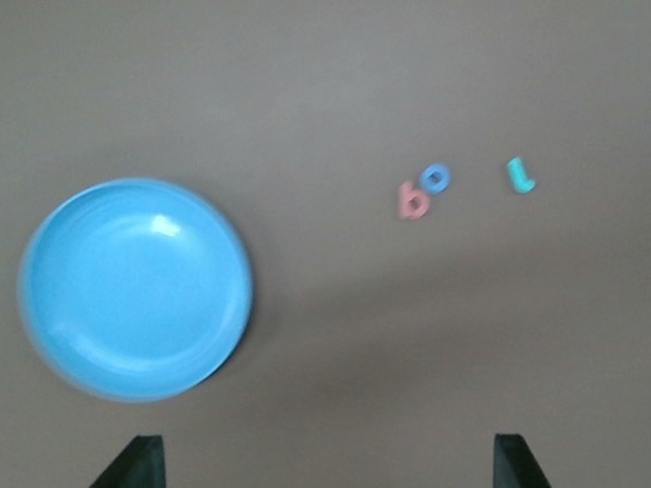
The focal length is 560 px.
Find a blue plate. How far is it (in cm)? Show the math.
Location: (136, 279)
Opposite edges: (34, 340), (237, 239)
Size in the image = √((237 - 34)² + (340 - 239)²) = 227 px
Actual size ≈ 20.3 cm
Distance = focal length × actual size / size in the image = 560 × 20.3 / 227 = 50.1 cm
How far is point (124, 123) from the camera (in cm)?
50.4
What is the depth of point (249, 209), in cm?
51.8
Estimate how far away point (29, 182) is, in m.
0.504
